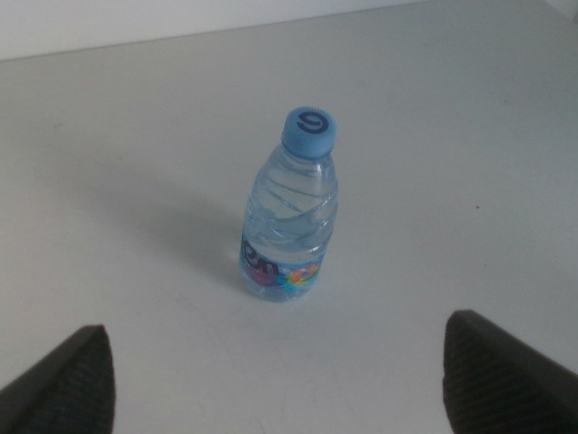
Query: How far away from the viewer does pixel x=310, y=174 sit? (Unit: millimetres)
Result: Pixel x=310, y=174 sits 326 mm from the camera.
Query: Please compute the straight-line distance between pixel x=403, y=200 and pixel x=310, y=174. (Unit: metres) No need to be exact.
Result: The segment joining pixel x=403, y=200 and pixel x=310, y=174 has a length of 0.22 m.
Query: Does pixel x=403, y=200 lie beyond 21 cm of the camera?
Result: Yes.
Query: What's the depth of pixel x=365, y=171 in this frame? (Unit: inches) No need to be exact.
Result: From the viewpoint of this photo, pixel x=365, y=171 is 21 in away.
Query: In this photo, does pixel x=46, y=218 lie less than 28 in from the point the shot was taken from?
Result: Yes.
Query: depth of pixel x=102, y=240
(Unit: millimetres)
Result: Looking through the camera, pixel x=102, y=240 is about 442 mm away.
